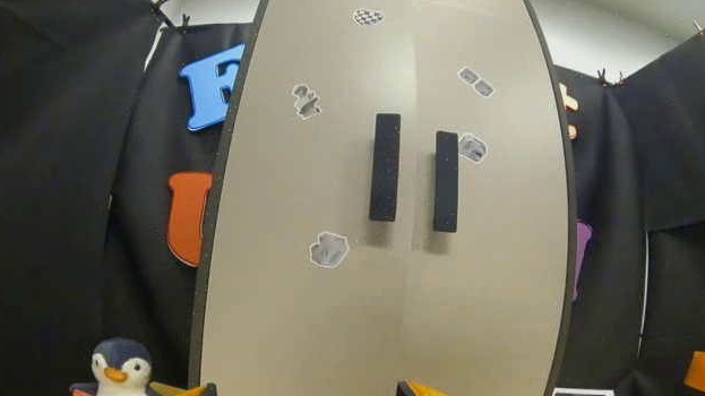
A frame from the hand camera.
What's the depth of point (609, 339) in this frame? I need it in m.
The camera is 0.944m from point (609, 339).
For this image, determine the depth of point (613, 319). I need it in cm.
Its depth is about 95.9cm.
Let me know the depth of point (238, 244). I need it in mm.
Depth: 463mm.
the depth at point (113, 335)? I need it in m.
Looks like 0.834m.
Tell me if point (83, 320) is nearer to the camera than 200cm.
yes
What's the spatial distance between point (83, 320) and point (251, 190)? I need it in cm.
Looks like 75.5cm.
